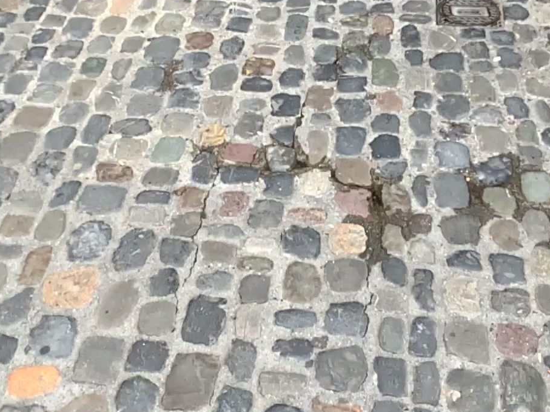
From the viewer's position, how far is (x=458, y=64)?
2755mm

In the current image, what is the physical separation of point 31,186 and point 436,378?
1.09m

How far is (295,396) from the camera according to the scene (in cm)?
186

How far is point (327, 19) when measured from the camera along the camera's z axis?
9.70 ft

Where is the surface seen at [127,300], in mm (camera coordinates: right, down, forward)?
(-313, 199, 2061)

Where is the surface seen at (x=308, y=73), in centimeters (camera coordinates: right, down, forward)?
(10, -38, 273)

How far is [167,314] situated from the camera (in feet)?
6.65

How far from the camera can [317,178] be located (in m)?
2.38

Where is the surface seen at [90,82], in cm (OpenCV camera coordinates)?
(-52, -35, 271)

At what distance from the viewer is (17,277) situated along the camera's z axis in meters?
2.11

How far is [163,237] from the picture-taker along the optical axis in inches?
87.3

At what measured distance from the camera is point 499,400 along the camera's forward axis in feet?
6.09

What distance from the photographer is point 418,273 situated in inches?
83.5
